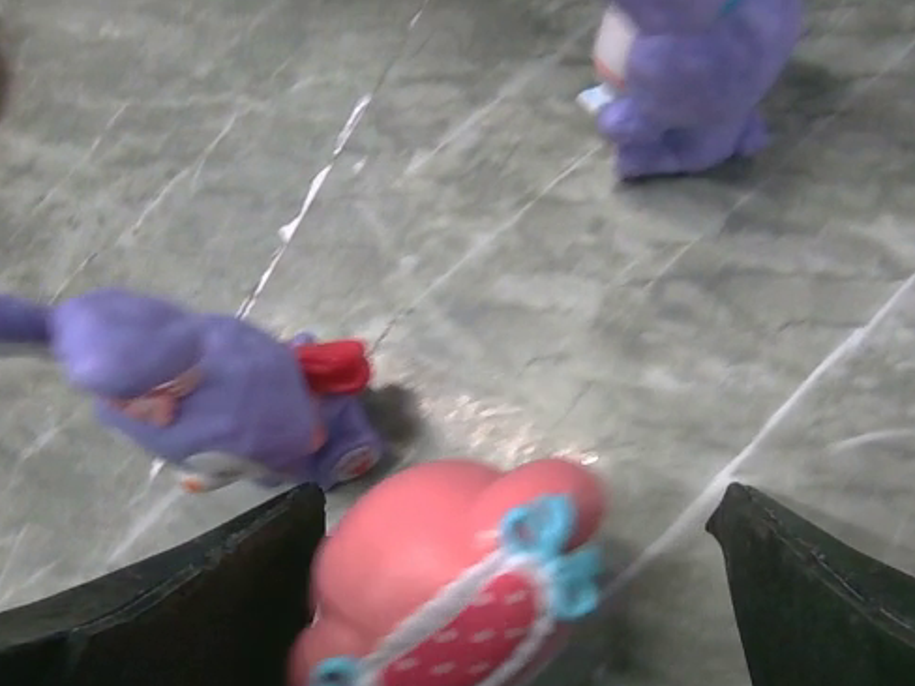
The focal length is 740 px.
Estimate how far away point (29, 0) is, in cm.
21.8
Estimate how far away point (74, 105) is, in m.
0.20
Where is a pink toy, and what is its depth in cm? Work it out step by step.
Location: (456, 576)
Endpoints: (358, 502), (531, 675)
Apparent size = √((531 - 358)² + (675 - 502)²) = 245 px
Real size ≈ 3.7 cm
Distance = focal length · real size / apparent size = 740 · 3.7 / 245 = 11.2 cm
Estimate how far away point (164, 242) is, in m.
0.19
